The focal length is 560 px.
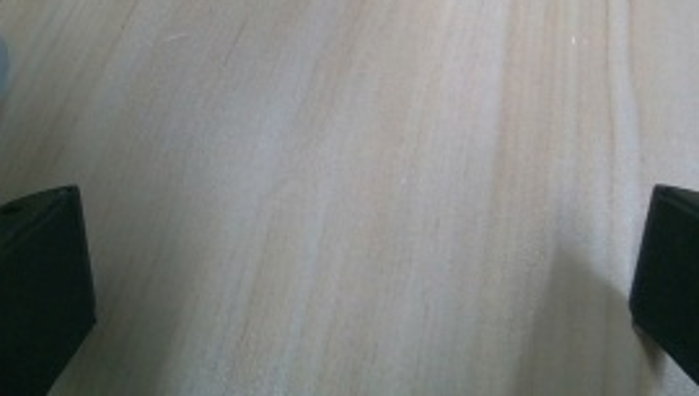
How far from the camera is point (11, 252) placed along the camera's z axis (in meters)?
0.064

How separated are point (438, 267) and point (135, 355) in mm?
54

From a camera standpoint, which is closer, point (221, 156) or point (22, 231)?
point (22, 231)

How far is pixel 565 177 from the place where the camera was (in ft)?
0.367

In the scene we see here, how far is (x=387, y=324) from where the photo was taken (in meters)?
0.098

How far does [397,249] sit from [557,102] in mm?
48

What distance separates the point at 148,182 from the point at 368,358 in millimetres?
52

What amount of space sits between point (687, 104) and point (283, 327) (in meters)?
0.095

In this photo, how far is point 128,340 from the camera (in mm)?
93

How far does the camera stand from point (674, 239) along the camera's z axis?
0.082 meters

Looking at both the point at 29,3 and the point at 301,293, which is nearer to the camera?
the point at 301,293

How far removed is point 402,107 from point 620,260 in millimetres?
49

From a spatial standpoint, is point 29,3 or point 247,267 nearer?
point 247,267

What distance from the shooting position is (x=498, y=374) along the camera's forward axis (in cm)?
9.6

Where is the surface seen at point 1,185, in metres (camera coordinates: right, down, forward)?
(-0.066, -0.002, 0.102)

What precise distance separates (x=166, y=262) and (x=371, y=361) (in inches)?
1.55

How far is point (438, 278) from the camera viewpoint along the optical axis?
10.2 centimetres

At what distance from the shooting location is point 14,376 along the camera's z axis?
0.065 meters

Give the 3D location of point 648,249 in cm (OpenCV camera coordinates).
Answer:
(4.4, 0.8, 8.7)

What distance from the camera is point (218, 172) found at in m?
0.107

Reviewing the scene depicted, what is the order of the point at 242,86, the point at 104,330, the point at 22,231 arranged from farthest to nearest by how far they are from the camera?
the point at 242,86 > the point at 104,330 > the point at 22,231

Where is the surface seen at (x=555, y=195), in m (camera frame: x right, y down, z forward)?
(0.039, -0.001, 0.110)

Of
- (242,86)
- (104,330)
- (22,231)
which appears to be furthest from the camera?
(242,86)
